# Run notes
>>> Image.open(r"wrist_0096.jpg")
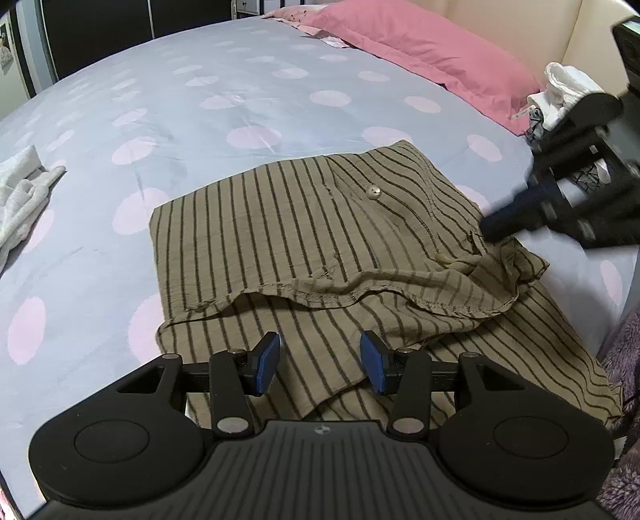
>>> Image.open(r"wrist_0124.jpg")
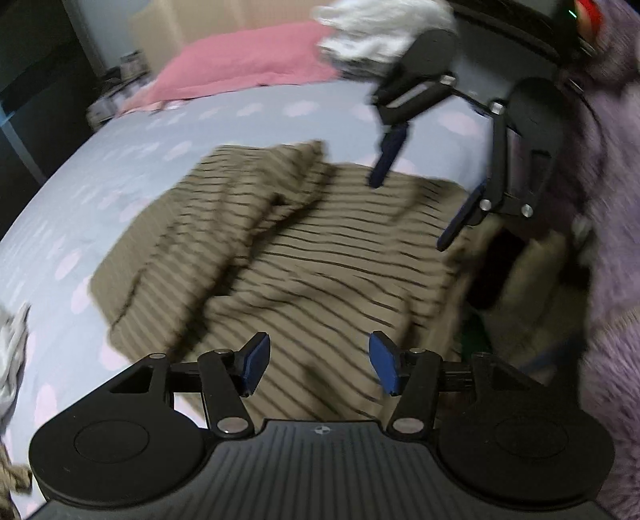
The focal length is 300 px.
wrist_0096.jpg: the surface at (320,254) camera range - 205 millimeters.
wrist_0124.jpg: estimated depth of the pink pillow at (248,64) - 676 millimeters.
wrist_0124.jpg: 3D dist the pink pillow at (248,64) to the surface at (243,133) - 371 millimeters.
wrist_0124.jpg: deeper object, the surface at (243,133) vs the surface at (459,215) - The surface at (243,133).
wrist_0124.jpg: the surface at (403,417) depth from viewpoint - 62 millimeters.
